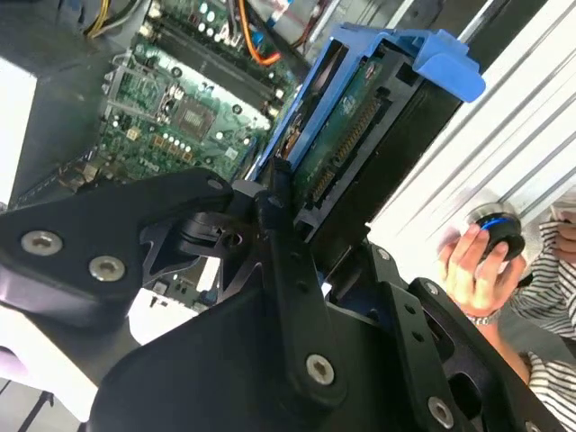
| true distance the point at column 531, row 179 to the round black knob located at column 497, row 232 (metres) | 0.082 |
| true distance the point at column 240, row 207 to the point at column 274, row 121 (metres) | 0.312 |
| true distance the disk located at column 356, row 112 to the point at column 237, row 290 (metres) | 0.065 |
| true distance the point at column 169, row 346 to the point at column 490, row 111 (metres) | 0.454 |
